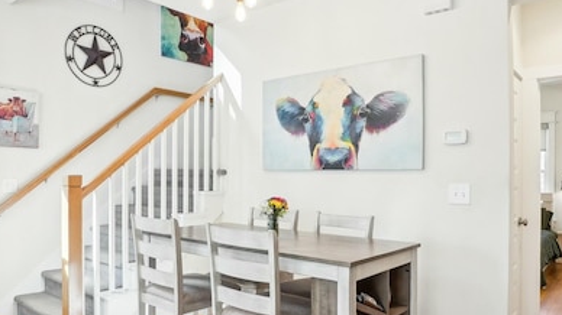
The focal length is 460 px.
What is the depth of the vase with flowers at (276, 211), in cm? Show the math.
Edges: (276, 195), (276, 232)
True size ~ 20.5 cm
Size in pixels = 232 - 195 = 37 px
Depth = focal length * true size / size in pixels = 460 * 20.5 / 37 = 254.9 cm
